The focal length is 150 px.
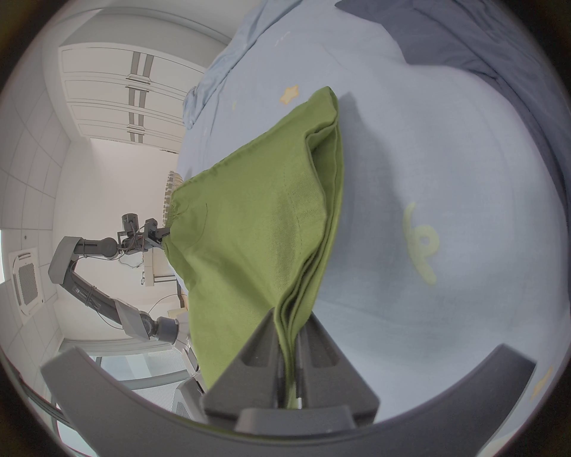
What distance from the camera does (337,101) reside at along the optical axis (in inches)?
4.25

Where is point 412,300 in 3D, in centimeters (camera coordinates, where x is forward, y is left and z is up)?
(7.9, -8.6, -4.9)

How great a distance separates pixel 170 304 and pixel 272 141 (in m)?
4.009

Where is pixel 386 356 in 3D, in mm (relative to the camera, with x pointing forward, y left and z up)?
(83, -79, -98)

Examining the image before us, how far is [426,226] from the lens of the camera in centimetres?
7.8

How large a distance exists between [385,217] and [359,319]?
8.1cm

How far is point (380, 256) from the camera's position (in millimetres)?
99

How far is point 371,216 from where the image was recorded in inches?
4.16

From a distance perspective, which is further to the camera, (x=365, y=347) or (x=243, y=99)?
(x=243, y=99)

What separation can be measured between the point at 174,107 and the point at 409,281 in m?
1.994

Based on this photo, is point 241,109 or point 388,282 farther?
point 241,109

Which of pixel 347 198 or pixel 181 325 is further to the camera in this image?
pixel 181 325

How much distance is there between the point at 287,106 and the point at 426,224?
0.686 feet

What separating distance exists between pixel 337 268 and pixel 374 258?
0.105ft

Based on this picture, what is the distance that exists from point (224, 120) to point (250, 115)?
150mm

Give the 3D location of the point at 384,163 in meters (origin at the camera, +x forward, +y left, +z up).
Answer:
(0.098, -0.075, 0.049)

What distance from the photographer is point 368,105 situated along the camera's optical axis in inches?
4.05

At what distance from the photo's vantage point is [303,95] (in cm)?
15.7

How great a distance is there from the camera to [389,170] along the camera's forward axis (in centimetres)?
9.5

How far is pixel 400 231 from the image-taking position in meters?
0.090

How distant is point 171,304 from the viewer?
9.000 ft

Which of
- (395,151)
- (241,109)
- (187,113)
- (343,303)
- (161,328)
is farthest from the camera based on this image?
(187,113)

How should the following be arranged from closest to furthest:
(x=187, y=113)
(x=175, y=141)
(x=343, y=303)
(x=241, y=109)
(x=343, y=303)
(x=241, y=109)
(x=187, y=113)
(x=175, y=141)
